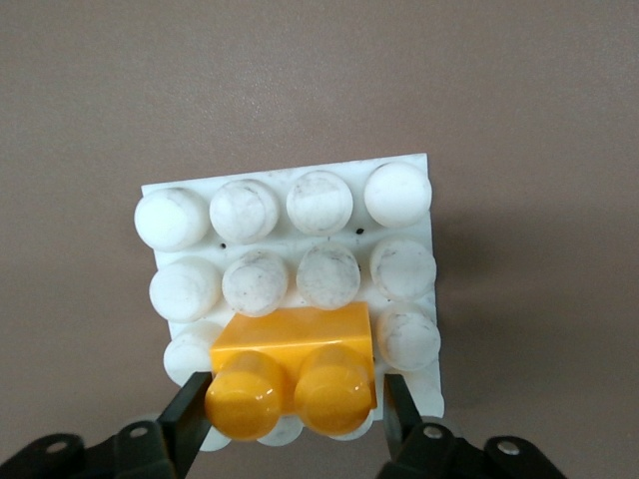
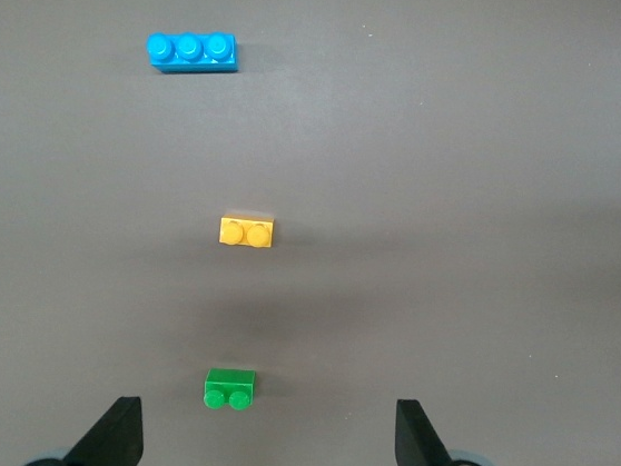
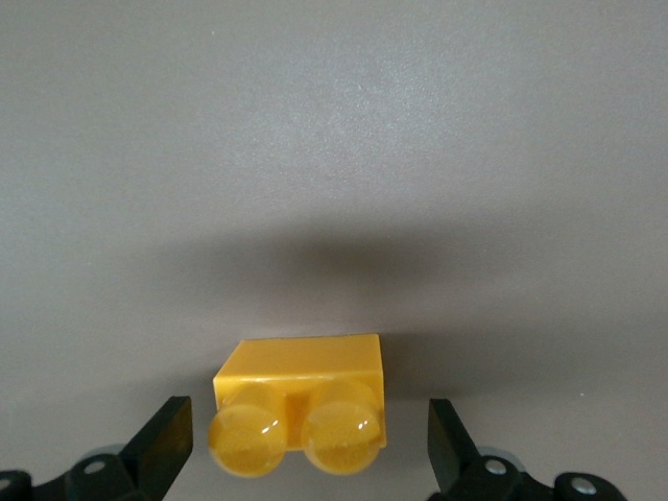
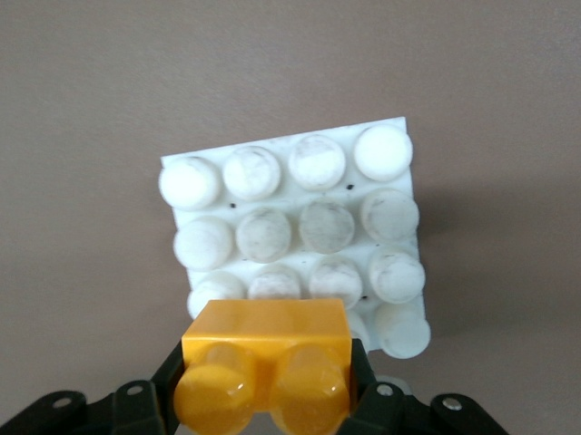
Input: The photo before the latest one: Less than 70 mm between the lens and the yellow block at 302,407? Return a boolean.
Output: False
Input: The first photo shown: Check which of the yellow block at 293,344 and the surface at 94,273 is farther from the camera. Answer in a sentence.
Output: The surface at 94,273 is more distant.
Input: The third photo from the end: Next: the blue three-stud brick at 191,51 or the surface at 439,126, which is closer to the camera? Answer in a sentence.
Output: The blue three-stud brick at 191,51 is closer to the camera.
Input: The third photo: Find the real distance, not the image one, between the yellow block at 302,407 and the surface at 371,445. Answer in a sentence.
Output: The distance is about 29 mm.
